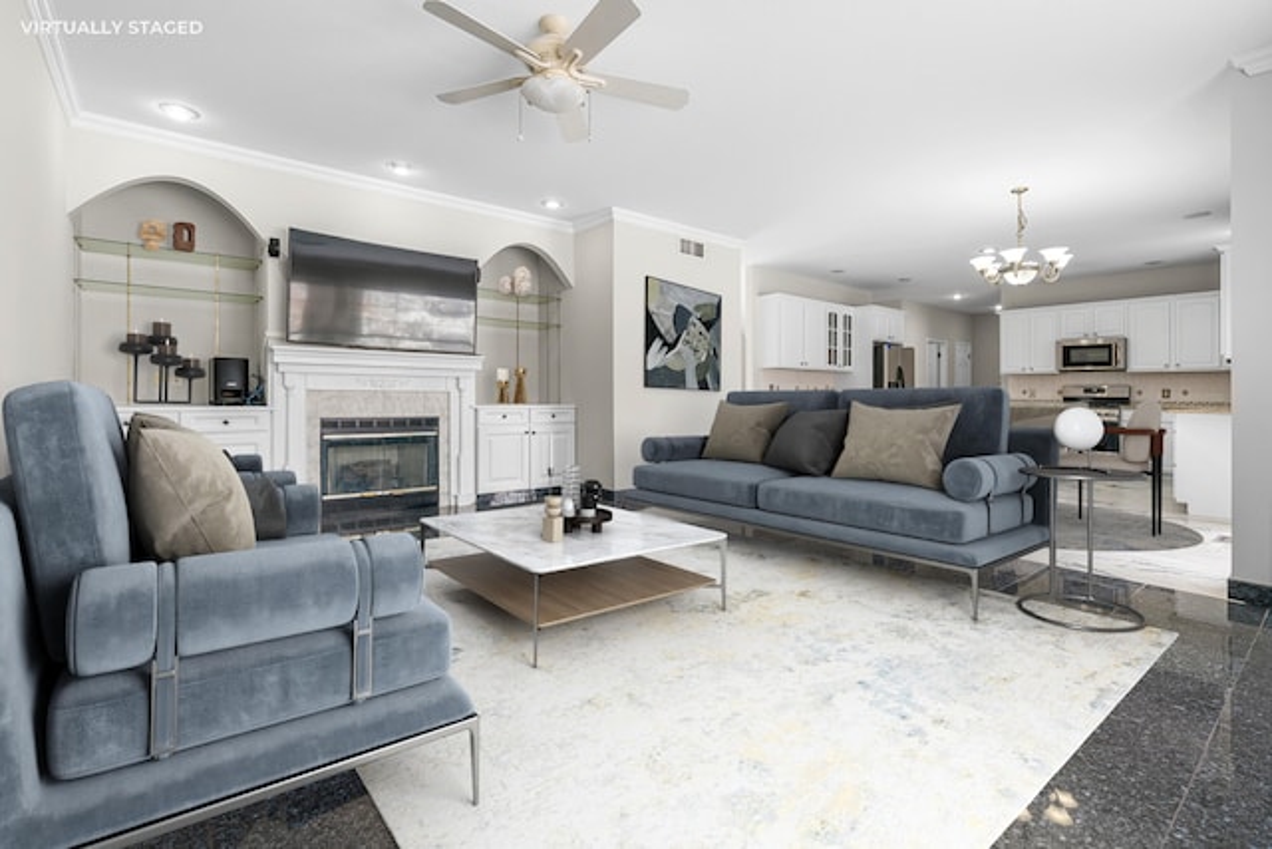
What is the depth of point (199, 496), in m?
1.349
